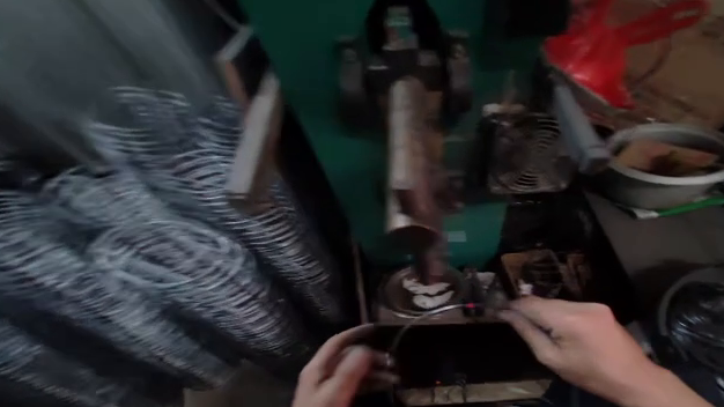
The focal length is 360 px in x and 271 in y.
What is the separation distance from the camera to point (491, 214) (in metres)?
0.80

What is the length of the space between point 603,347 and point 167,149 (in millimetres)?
832

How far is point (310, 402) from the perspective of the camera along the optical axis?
282mm

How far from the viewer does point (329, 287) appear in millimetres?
877

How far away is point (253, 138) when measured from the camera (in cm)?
51.5

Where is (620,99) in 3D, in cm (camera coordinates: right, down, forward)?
(37.6, -20.4, 53.0)

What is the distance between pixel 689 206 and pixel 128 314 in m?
1.23

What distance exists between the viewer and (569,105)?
42.3 centimetres

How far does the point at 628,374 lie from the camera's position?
0.606ft

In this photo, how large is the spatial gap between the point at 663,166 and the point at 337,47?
719 millimetres

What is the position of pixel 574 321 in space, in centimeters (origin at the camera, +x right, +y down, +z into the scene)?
(14.5, 10.3, 20.9)

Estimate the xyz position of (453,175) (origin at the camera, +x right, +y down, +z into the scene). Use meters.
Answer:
(0.166, -0.067, 0.673)

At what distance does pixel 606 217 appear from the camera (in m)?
0.78

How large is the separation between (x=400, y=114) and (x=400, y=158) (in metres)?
0.10

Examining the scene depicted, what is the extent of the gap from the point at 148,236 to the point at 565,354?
0.68m

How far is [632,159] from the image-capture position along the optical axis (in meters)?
0.79

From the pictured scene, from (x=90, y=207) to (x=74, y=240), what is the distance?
0.08 m

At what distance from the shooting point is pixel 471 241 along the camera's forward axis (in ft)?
2.86
